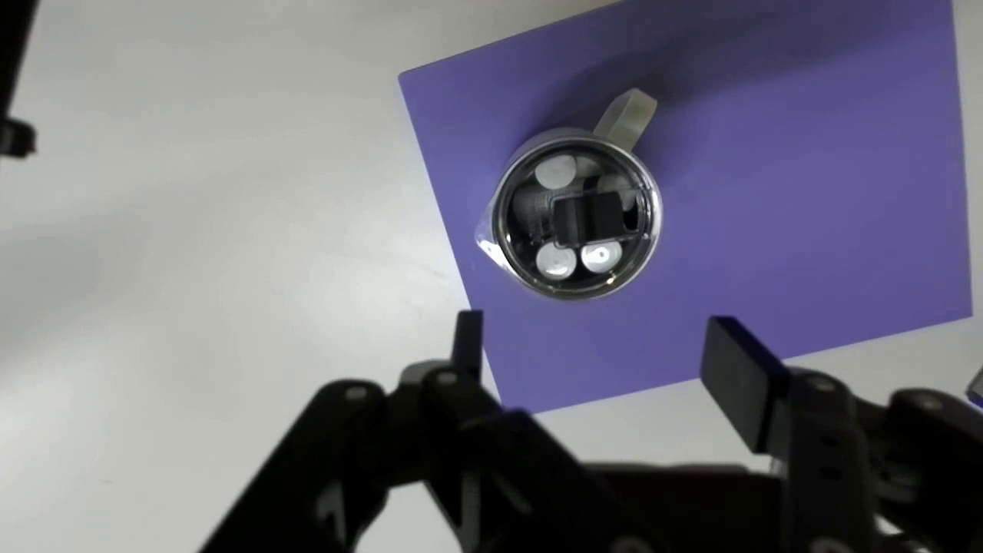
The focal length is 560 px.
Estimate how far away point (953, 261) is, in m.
0.380
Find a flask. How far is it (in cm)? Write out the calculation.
Location: (557, 260)
Edges: (538, 293), (639, 89)
Size in the image = √((639 - 538)² + (293 - 89)²) = 228 px
Physical size ≈ 12.2 cm
Depth = focal length × physical size / size in the image = 560 × 12.2 / 228 = 30.0 cm
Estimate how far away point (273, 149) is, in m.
0.382
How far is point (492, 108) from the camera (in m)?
0.365
